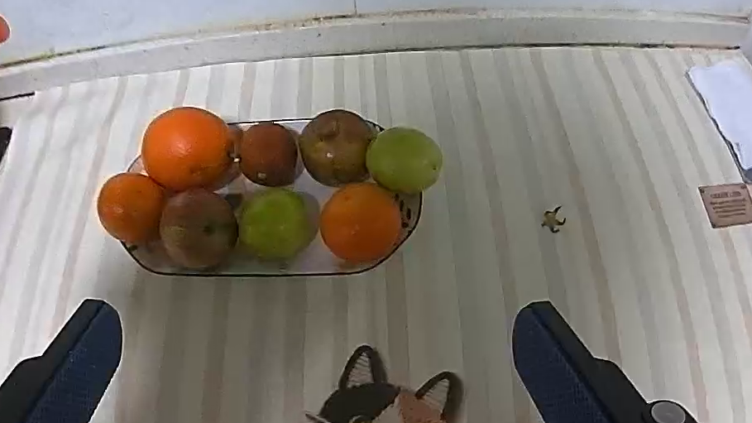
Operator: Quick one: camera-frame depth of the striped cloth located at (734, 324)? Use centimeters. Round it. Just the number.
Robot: 33
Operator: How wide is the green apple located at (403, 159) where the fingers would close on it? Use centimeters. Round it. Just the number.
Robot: 6
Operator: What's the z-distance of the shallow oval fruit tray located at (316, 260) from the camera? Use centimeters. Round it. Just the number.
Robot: 43
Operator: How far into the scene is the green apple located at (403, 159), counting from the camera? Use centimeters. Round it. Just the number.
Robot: 39
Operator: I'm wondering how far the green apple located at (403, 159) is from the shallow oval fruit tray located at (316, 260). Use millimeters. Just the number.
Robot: 113
